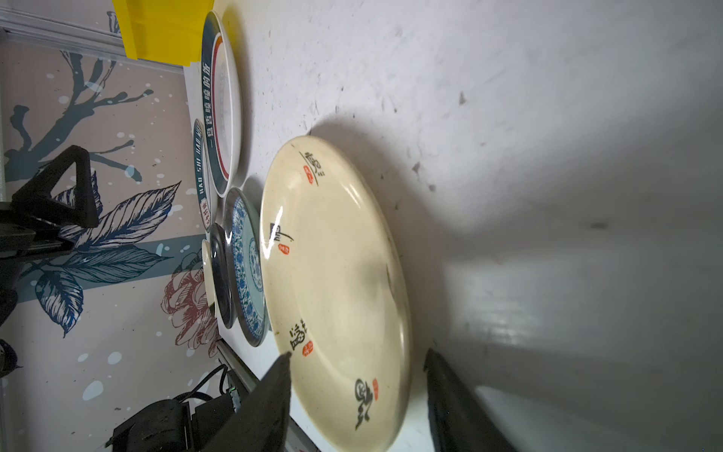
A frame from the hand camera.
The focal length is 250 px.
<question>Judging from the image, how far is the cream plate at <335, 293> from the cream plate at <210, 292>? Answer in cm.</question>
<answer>52.3</answer>
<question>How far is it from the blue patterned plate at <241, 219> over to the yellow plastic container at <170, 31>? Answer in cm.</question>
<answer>29.8</answer>
